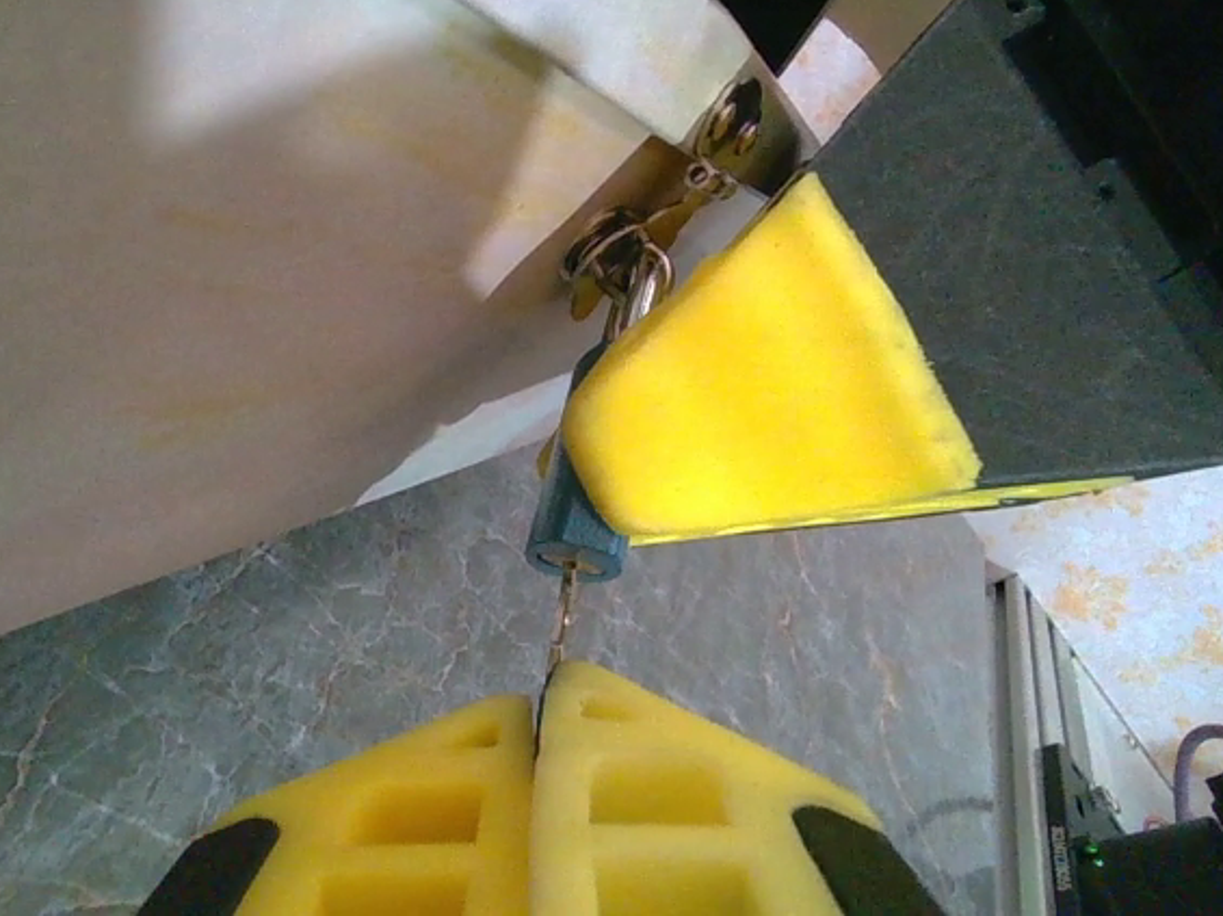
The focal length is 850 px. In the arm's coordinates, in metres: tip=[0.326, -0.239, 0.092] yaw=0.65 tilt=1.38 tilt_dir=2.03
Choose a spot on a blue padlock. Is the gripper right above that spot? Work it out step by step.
Blue padlock: at (570, 533)
Going straight down, the gripper lands at: (178, 894)
Gap right in the image ≈ -0.006 m, after correcting for the viewing angle (in raw pixels, the point is right of the landing spot)
Gap up in the image ≈ 0.016 m
Image right, in the arm's axes = (cos(yaw), sin(yaw)) = (cos(0.65), sin(0.65)) = (0.796, 0.605)
Image up, in the arm's axes = (-sin(yaw), cos(yaw)) = (-0.605, 0.796)
Move = gap right × image right + gap up × image up = -0.006 × (0.796, 0.605) + 0.016 × (-0.605, 0.796) = (-0.014, 0.009) m
Target = tip + move = (0.326, -0.239) + (-0.014, 0.009) = (0.312, -0.230) m
Distance to move = √((-0.014)² + 0.009²) = 0.017 m
Lined up (within 0.02 m)? 0.017 < 0.02, so yes
